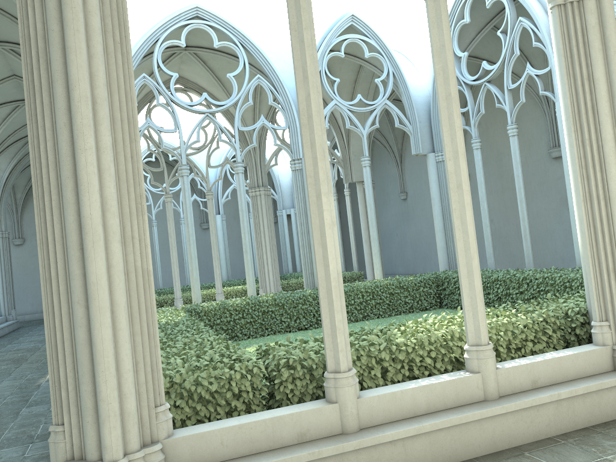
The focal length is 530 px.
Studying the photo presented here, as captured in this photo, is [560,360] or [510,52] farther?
[510,52]

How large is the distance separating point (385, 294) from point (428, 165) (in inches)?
160

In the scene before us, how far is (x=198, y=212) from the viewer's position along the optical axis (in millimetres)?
29389

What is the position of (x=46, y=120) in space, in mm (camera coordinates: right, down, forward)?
(-1698, -717, 3466)

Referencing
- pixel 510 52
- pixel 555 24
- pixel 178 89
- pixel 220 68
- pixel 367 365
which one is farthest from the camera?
pixel 178 89

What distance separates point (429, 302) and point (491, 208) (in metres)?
7.60

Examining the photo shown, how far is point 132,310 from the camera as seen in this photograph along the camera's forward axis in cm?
354

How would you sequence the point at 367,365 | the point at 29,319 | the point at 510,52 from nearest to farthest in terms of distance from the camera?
the point at 367,365 < the point at 510,52 < the point at 29,319

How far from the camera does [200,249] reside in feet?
96.0

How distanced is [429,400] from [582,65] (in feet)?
11.2

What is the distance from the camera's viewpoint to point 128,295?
3514 millimetres

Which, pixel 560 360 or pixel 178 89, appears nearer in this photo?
pixel 560 360

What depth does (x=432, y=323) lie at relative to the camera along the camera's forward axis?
5502 mm

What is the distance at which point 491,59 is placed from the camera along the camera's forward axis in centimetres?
1664

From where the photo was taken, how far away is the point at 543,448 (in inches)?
165

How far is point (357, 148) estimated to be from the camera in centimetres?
1849

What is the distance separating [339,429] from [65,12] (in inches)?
135

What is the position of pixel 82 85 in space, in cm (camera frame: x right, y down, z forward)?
(-143, -92, 337)

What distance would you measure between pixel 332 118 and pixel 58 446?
1622 cm

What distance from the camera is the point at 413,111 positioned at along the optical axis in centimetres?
1413

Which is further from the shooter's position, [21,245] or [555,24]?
[21,245]

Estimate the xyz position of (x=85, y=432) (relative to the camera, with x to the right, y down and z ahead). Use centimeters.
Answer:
(-139, 126, 333)

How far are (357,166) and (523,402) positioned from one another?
14.6 m
